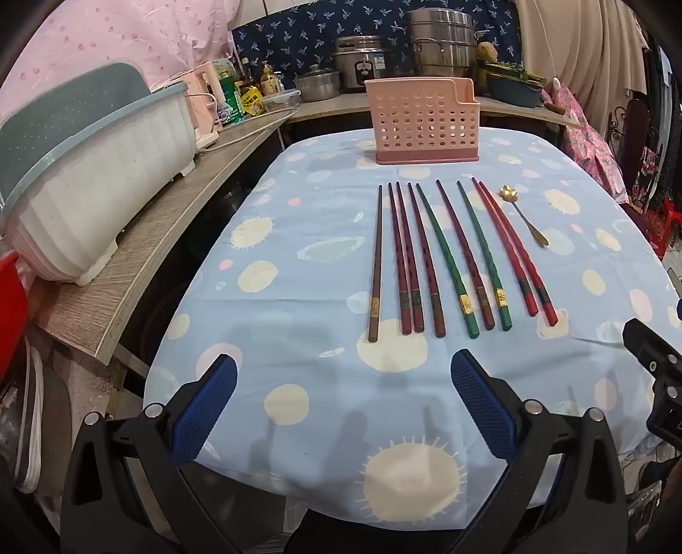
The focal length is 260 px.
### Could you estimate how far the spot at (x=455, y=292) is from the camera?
The spot at (x=455, y=292) sits about 0.22 meters away.

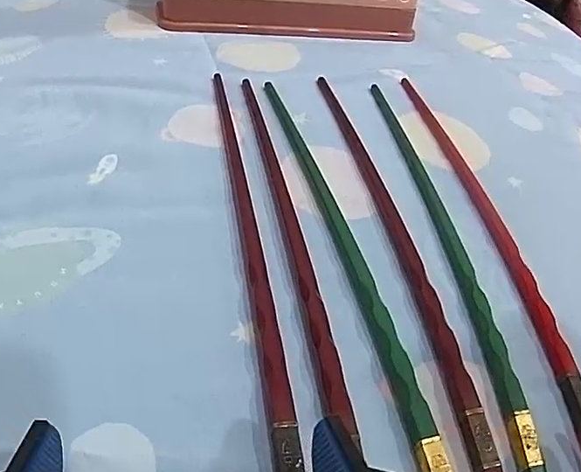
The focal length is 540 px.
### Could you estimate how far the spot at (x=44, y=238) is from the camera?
The spot at (x=44, y=238) sits about 0.18 meters away.

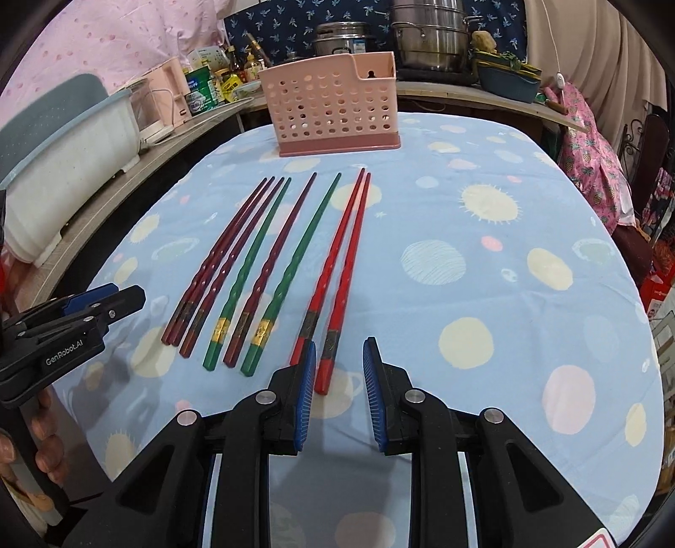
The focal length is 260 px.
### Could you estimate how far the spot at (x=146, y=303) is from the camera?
The spot at (x=146, y=303) sits about 0.21 meters away.

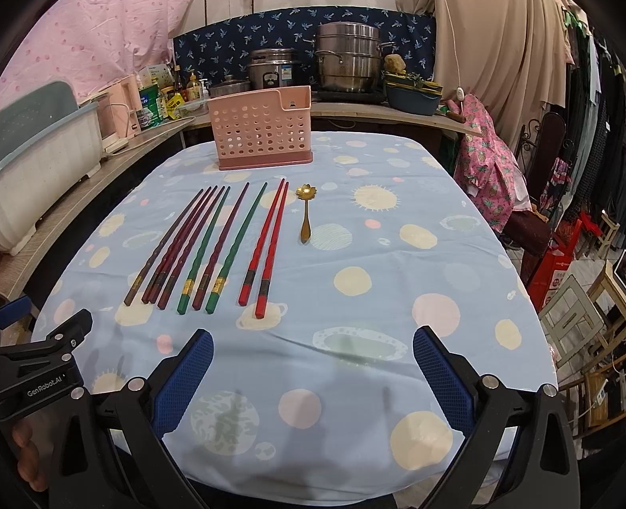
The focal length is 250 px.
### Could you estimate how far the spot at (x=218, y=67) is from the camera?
The spot at (x=218, y=67) sits about 1.03 meters away.

